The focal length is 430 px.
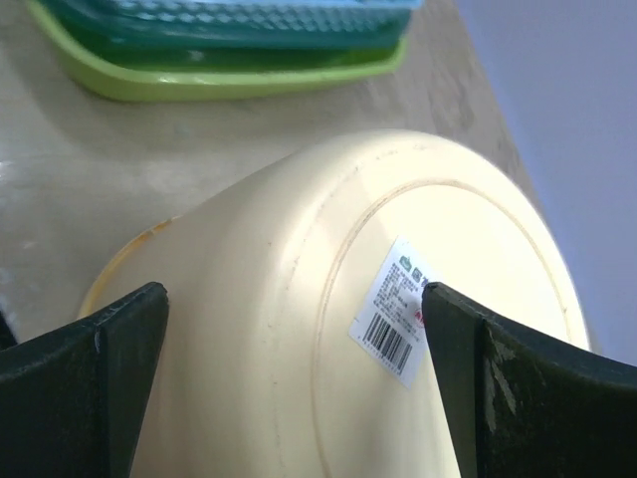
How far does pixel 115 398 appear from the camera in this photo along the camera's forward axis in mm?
104

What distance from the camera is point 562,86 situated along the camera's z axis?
2.135 feet

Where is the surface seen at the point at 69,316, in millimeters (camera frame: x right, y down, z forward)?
(-181, 56, 303)

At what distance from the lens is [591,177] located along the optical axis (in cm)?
67.1

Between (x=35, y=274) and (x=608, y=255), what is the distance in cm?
77.0

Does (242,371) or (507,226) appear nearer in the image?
(242,371)

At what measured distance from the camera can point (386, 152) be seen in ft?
0.523

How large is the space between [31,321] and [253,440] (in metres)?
0.251

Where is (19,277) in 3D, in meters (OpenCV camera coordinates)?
(-0.209, 0.027, 0.290)

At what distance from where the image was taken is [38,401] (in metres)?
0.073

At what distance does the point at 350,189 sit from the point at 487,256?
0.223ft

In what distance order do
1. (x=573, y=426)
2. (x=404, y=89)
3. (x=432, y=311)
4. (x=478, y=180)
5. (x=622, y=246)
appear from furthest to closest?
(x=622, y=246), (x=404, y=89), (x=478, y=180), (x=432, y=311), (x=573, y=426)

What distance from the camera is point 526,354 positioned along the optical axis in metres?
0.086

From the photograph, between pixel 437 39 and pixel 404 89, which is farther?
pixel 437 39

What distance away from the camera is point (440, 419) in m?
0.154

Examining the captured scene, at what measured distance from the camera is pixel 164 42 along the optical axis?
0.975 ft

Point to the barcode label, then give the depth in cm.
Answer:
(392, 314), 14.7 cm

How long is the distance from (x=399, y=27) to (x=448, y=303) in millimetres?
371
